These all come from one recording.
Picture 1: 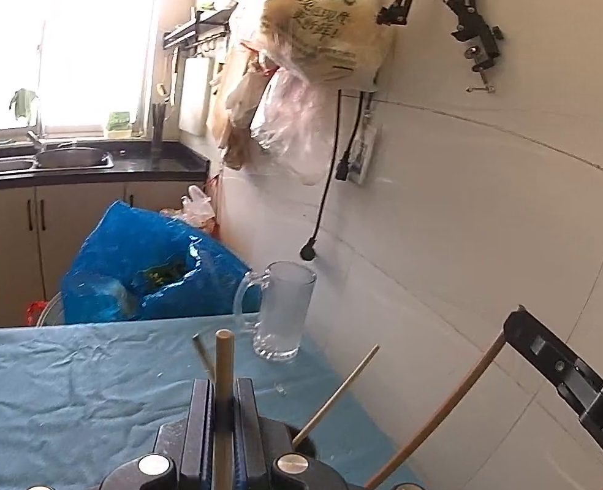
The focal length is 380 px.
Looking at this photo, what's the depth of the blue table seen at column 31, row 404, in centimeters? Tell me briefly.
37.3 centimetres from the camera.

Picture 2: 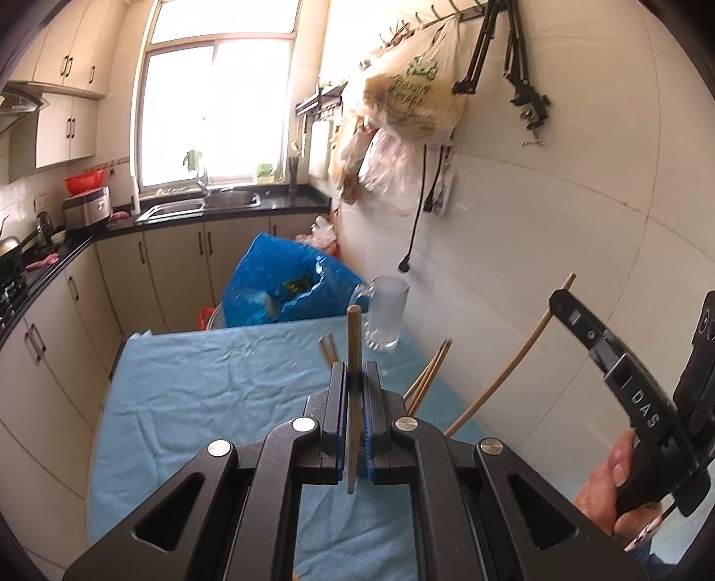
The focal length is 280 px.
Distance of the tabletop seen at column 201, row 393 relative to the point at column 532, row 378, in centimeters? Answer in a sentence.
My estimate is 64.1 centimetres.

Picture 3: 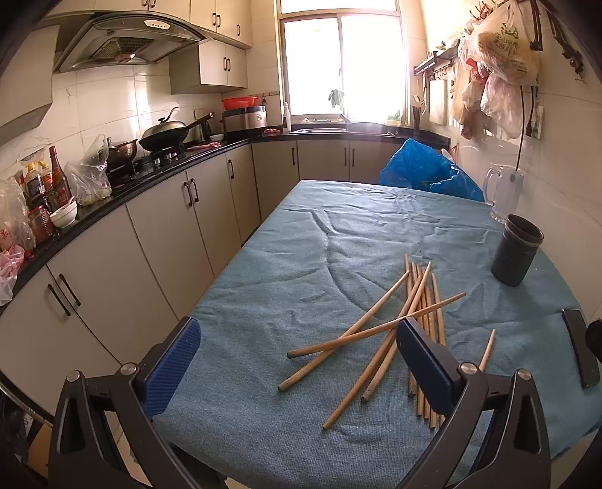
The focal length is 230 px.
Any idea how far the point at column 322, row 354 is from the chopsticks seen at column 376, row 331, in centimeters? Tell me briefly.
6.2 centimetres

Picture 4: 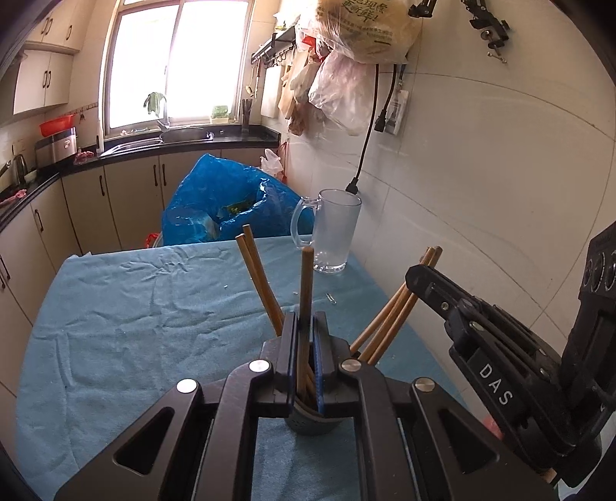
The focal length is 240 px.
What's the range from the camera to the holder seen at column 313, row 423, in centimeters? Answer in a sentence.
It's 18.2 centimetres away.

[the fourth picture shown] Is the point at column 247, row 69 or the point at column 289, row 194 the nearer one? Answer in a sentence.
It looks like the point at column 289, row 194 is nearer.

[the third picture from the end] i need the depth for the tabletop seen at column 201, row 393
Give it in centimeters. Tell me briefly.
Approximately 43.6 centimetres.

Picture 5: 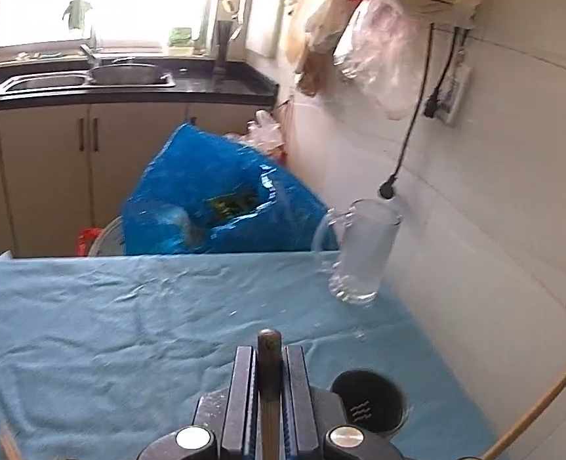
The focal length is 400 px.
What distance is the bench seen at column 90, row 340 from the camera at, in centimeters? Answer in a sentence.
I'd say 46.3 centimetres.

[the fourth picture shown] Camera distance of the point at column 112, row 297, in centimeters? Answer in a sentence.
I'd estimate 31.2 centimetres.

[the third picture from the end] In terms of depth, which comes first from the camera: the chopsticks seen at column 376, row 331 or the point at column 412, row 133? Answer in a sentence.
The nearer one is the chopsticks seen at column 376, row 331.

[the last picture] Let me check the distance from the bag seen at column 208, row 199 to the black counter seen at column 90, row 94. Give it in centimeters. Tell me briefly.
roughly 74.4 centimetres

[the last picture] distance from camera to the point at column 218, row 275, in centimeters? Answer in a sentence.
The depth is 63.5 centimetres.

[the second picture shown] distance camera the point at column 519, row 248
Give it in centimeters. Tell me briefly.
Around 45.9 centimetres.

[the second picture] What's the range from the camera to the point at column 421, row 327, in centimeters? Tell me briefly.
Estimated at 80.8 centimetres.

